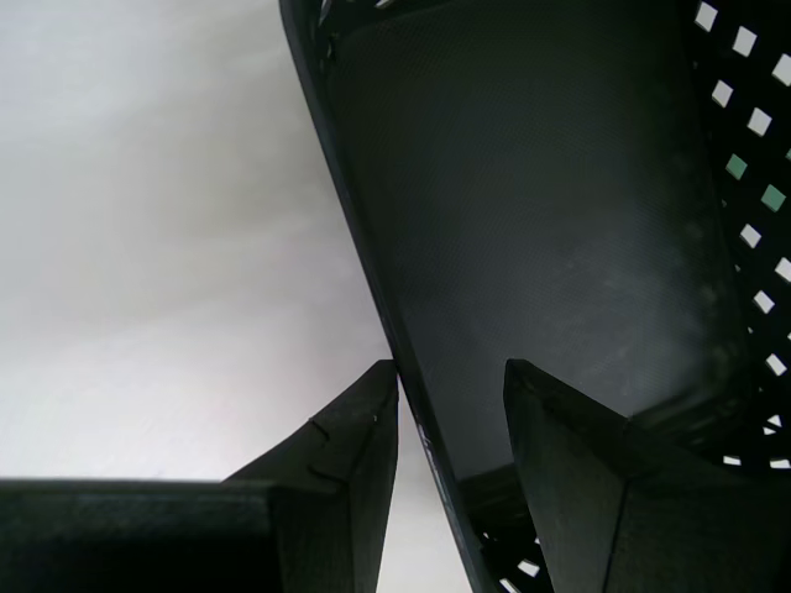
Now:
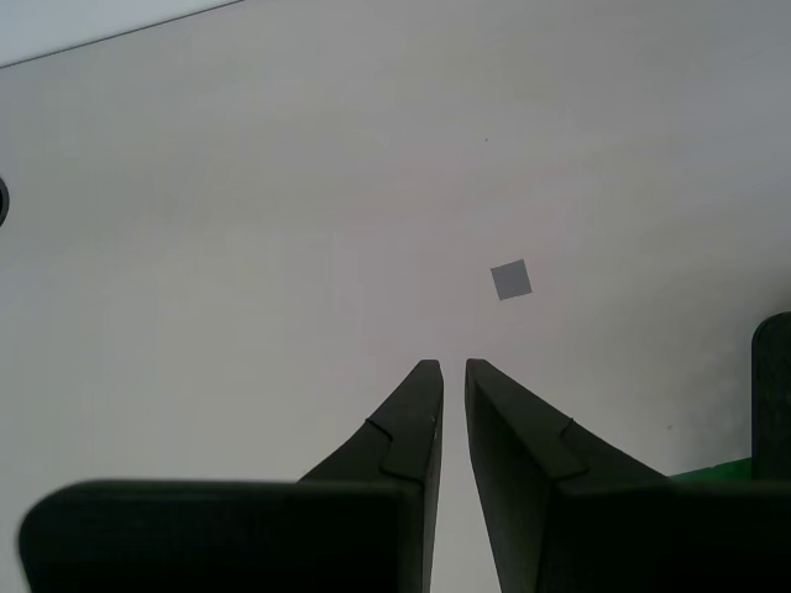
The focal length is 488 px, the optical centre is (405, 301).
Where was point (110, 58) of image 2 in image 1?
out of view
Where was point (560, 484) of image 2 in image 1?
on the gripper
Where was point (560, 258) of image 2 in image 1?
out of view
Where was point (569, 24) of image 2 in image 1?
out of view
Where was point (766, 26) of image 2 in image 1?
out of view
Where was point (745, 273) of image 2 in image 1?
out of view
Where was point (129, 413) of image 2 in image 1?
out of view
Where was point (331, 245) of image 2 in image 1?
out of view
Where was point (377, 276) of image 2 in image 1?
out of view
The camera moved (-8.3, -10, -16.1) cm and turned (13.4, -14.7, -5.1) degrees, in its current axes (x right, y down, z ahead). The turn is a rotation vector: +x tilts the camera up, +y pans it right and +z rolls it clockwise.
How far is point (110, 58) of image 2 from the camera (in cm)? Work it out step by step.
In image 1: out of view, so can't triangulate
Estimated depth ≈ 37.7 cm
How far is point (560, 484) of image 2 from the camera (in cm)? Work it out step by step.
In image 1: it moves with the camera, so can't triangulate
Estimated depth ≈ 5.6 cm
